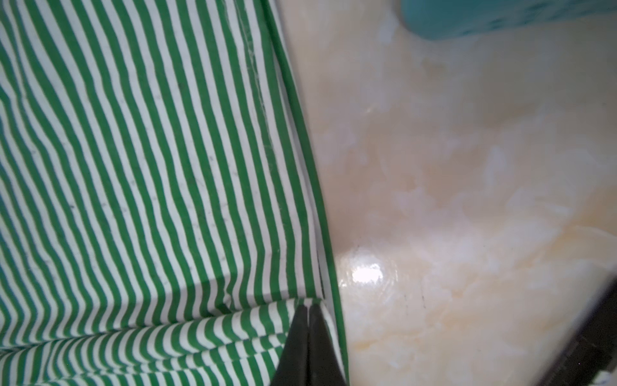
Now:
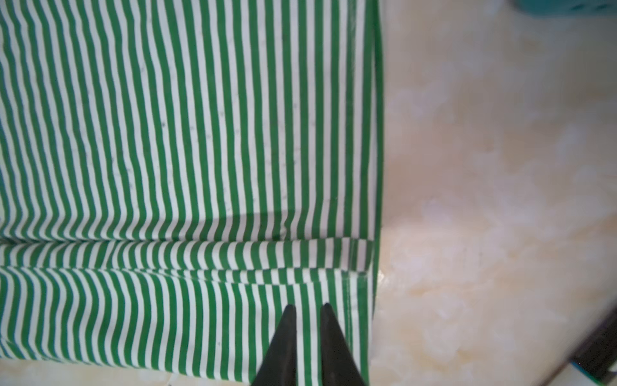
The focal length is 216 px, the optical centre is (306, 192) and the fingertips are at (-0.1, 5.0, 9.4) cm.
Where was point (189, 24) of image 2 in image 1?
[71, 92]
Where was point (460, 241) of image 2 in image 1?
[398, 287]
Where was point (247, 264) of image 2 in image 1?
[188, 349]
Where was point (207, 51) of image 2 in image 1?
[99, 118]
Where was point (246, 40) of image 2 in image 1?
[139, 97]
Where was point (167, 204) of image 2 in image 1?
[99, 289]
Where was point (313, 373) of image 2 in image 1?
out of view
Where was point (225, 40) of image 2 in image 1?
[116, 103]
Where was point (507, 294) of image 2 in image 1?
[458, 335]
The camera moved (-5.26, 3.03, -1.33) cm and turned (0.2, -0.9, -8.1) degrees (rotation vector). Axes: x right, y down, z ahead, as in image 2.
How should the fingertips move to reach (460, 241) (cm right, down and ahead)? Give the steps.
In image 1: (398, 287)
Lens distortion: small
Without the rotation = (398, 287) rotated by (-0.2, 0.9, 8.1) degrees = (388, 301)
Disparity in x = 388 - 460 = -72 px
Pixels from centre = 388 - 306 = 82 px
Depth = (focal length · move right - pixels from centre · move ahead) / disparity = (216 · (-5.26) - 82 · (-1.33)) / (-72) = (-1136.16 - (-109.06)) / (-72) = -1027.1 / (-72) = 14.3 cm
Right of the camera ≈ 10.2 cm
Down from the camera ≈ 3.0 cm
From the fingertips = (right, down, depth) - fingertips = (10.2, 3.0, 14.3) - (-0.1, 5.0, 9.4) = (10.3, -2.0, 4.9) cm
Is that point where the fingertips would close? no
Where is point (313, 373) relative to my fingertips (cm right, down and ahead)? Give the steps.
In image 1: out of view, so can't triangulate
Estimated depth ≈ 15.9 cm
Right of the camera ≈ 0.5 cm
Down from the camera ≈ 12.5 cm
From the fingertips = (right, down, depth) - fingertips = (0.5, 12.5, 15.9) - (-0.1, 5.0, 9.4) = (0.6, 7.5, 6.5) cm
Is that point where the fingertips would close? no
